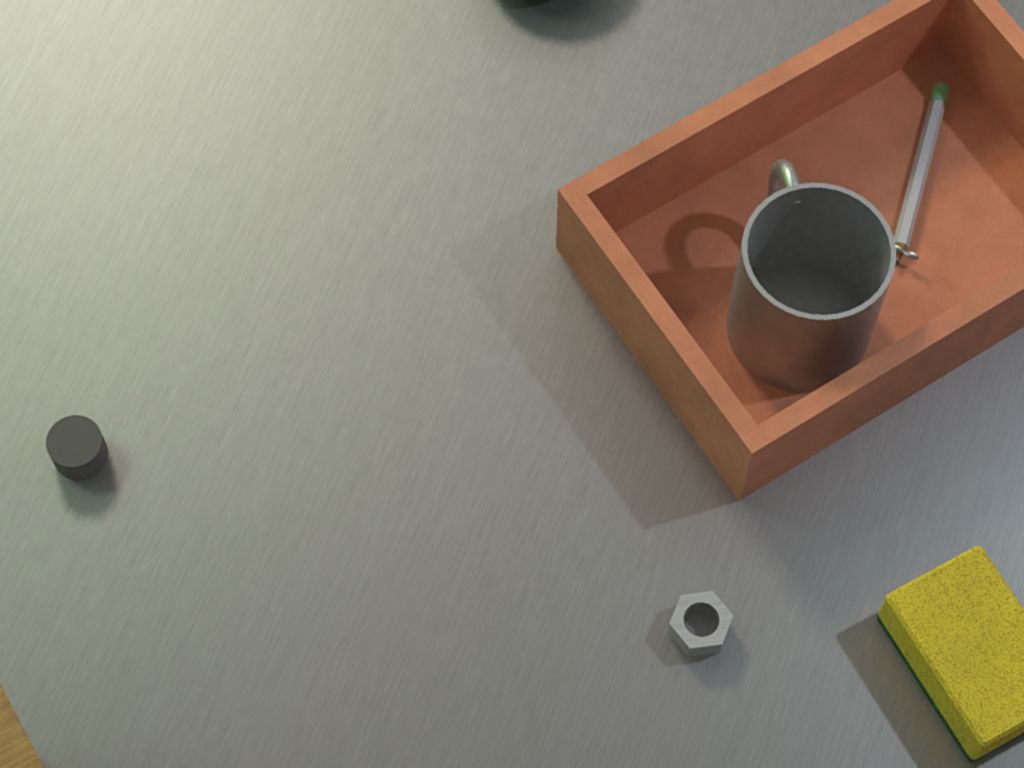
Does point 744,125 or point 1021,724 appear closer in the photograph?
point 1021,724

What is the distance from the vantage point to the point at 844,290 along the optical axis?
1.32m

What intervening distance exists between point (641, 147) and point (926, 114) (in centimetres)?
20.8

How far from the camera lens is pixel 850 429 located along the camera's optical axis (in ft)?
4.21

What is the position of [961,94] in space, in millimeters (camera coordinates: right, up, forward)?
(289, 186, 1383)

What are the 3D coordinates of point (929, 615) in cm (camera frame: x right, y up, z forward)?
(23.3, -12.9, 120.4)

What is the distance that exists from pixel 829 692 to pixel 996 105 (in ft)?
1.31

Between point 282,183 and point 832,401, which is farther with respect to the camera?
point 282,183

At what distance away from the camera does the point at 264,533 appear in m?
1.27

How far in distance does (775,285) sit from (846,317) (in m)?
0.12

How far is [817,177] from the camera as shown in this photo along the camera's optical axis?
1358mm

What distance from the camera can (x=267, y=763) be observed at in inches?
47.65

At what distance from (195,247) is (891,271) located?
43.1 cm

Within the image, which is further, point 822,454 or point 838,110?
point 838,110

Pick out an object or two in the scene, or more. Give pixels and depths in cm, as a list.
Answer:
- pencil (920, 168): 135.0 cm
- mug (810, 273): 132.6 cm

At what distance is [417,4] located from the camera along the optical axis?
141.5cm

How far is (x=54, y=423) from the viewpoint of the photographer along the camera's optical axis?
129.5cm

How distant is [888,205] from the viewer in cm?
135.0
